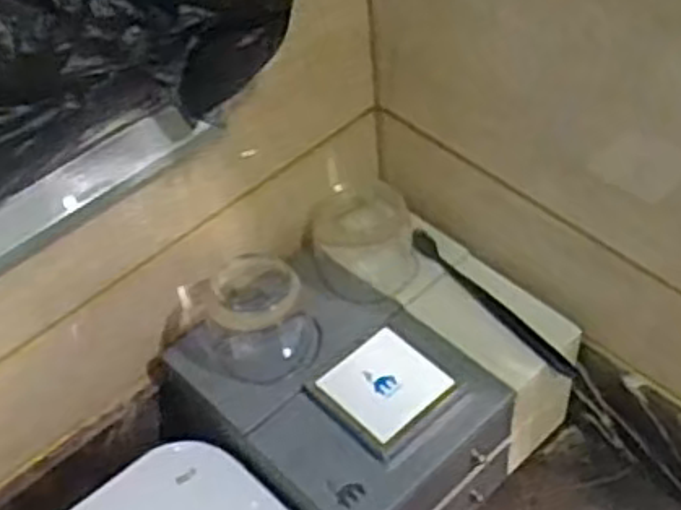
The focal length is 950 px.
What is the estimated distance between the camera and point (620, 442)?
803mm

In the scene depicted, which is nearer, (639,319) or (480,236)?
(639,319)

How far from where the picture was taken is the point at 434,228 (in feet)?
2.69

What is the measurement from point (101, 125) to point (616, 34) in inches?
12.74

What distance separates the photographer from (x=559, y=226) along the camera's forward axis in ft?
2.37

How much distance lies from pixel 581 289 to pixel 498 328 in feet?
0.24

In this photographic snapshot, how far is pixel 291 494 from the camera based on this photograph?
696 millimetres

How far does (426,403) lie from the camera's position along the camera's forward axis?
712 mm

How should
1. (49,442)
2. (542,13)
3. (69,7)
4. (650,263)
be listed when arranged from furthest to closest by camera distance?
1. (49,442)
2. (650,263)
3. (542,13)
4. (69,7)

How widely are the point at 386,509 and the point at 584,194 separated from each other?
0.874 feet

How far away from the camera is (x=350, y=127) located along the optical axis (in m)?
0.82

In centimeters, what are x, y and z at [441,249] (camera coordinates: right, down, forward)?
(8.6, -0.5, 80.7)

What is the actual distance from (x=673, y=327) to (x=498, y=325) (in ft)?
0.45

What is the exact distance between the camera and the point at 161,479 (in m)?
0.73

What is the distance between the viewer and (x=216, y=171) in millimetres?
715

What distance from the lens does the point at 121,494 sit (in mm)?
721

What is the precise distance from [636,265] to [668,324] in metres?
0.05

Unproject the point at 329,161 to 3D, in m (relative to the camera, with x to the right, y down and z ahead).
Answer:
(-0.010, -0.080, 0.815)

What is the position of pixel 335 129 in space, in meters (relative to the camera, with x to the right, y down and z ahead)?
(-0.004, -0.107, 0.803)

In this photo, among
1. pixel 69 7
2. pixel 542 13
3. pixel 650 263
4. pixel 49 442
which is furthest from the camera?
pixel 49 442

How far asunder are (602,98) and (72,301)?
399 mm
